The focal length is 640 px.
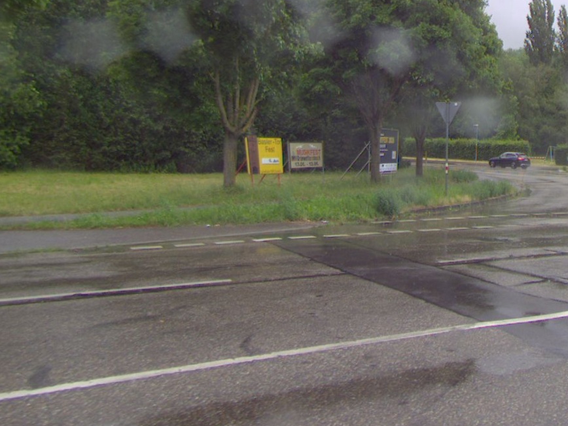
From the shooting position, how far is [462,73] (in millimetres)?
28398

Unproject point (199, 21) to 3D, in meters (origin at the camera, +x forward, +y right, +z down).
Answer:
(17.75, -2.22, -4.95)

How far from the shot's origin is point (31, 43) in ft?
145

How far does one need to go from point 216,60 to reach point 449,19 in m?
9.80

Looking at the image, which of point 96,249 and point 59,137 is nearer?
point 96,249

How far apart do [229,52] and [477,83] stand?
2037 centimetres

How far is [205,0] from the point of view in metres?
18.2

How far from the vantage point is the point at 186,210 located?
558 inches

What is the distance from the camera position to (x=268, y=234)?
15033 mm

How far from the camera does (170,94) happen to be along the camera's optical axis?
61.9 feet

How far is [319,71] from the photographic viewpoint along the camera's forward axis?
24.9m

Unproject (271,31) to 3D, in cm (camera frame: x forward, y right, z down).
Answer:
(2175, -38, -585)

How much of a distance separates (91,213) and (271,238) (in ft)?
12.2

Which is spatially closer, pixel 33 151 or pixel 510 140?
pixel 33 151

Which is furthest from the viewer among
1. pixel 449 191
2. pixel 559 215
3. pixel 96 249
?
pixel 449 191

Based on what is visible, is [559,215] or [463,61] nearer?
[559,215]

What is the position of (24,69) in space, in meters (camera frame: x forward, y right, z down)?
(42.25, -15.31, -8.46)

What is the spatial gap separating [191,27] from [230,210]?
6.60 m

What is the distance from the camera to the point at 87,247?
11.2m

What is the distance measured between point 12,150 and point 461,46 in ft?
90.4

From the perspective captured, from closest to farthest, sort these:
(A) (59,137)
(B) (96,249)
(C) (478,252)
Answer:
(C) (478,252) < (B) (96,249) < (A) (59,137)

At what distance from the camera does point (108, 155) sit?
42723 mm

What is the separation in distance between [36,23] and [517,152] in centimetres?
4289
